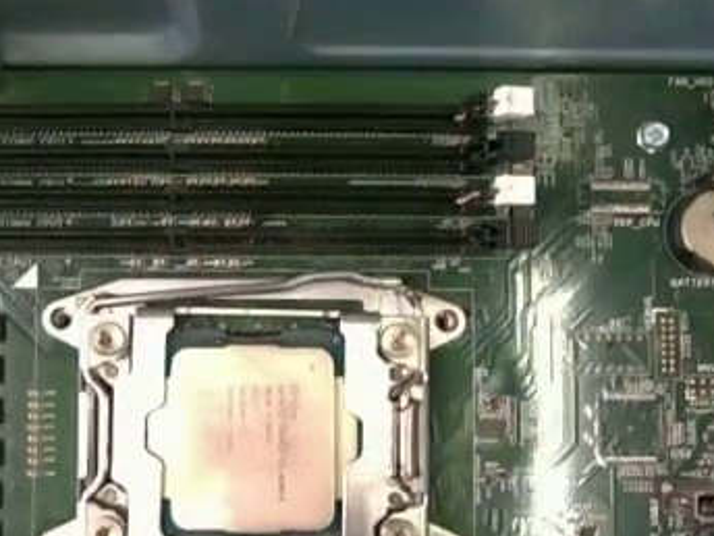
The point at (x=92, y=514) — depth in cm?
18.4 centimetres
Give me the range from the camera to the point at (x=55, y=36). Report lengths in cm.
19.5 centimetres
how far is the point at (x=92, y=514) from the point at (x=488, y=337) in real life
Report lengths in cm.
10.4 centimetres
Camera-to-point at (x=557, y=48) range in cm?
20.8 centimetres
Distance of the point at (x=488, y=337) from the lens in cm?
20.7 centimetres
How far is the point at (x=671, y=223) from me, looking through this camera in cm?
21.4 centimetres
